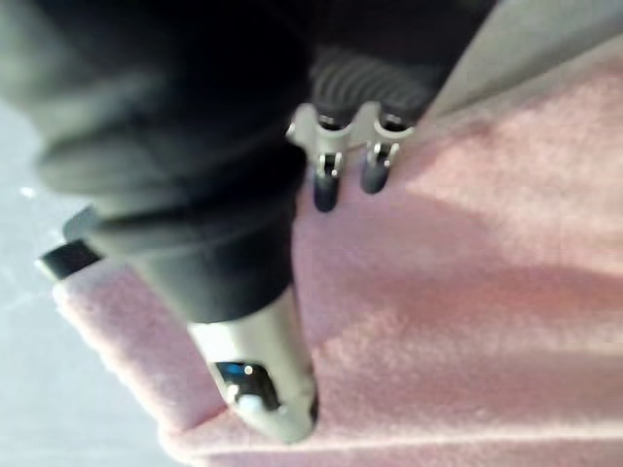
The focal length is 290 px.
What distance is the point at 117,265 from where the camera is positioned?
125mm

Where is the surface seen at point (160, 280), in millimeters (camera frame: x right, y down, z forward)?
(-32, 8, 64)

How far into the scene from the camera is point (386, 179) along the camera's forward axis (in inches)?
5.99

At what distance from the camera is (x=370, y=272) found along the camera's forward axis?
15.8 centimetres

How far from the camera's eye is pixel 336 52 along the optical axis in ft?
0.226

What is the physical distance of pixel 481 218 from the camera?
152 mm

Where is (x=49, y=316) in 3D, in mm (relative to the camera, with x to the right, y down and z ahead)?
(-200, 58, 227)

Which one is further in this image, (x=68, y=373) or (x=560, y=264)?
(x=68, y=373)

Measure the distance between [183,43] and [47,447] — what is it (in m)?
0.383

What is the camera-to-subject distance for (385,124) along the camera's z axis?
0.126 metres

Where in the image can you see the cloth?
[488, 291]

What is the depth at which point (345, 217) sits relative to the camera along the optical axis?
0.161m

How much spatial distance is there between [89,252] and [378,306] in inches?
5.57

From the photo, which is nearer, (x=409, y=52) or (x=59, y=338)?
(x=409, y=52)

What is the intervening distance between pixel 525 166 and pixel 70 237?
0.796 ft

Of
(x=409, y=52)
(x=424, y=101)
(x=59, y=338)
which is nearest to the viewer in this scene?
(x=409, y=52)

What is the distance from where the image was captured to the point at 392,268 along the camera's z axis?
15.7cm

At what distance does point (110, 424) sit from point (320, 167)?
28.6 centimetres
